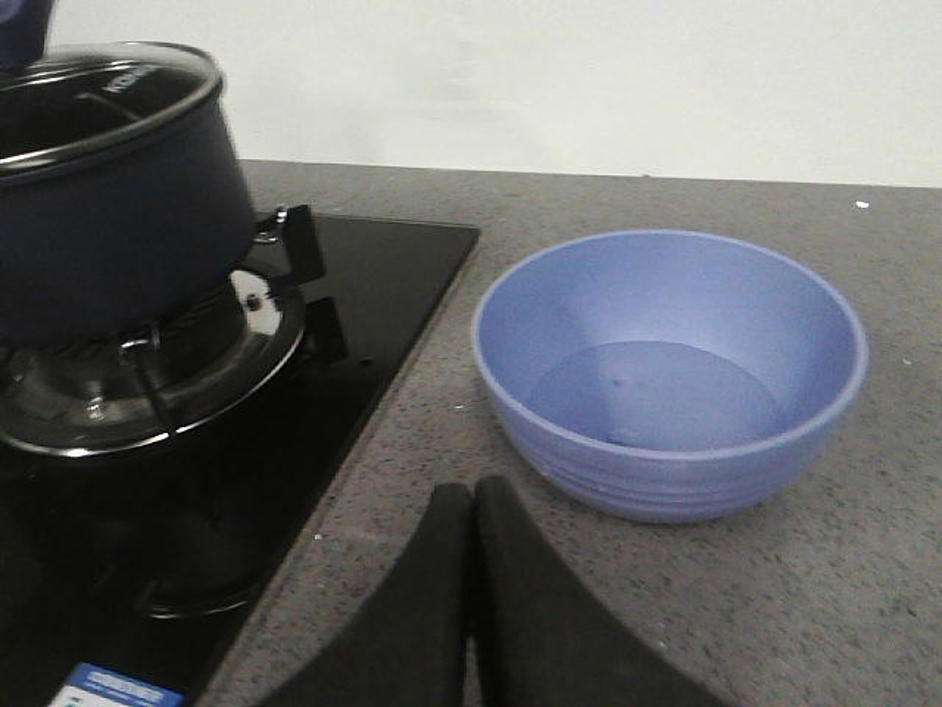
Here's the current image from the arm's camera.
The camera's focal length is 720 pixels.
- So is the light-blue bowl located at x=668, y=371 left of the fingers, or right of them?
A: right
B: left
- A
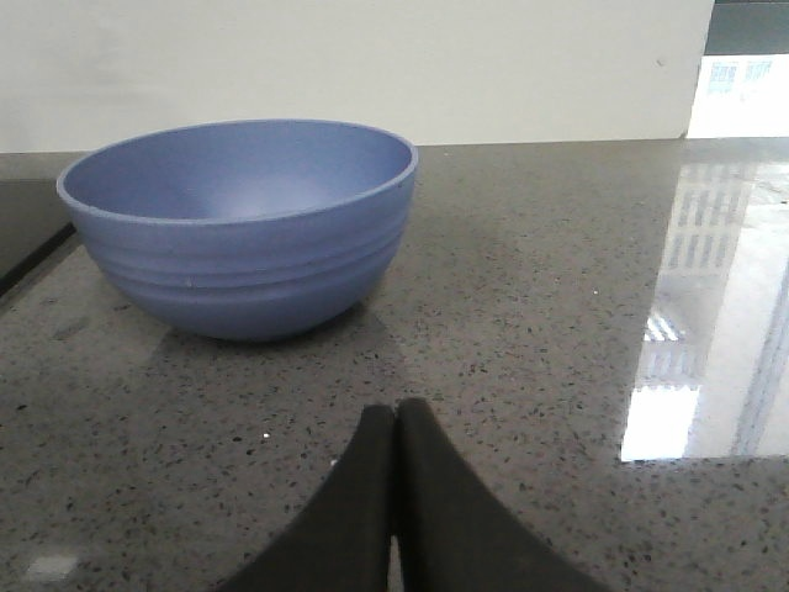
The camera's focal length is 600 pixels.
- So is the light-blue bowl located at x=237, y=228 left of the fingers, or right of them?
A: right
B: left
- B
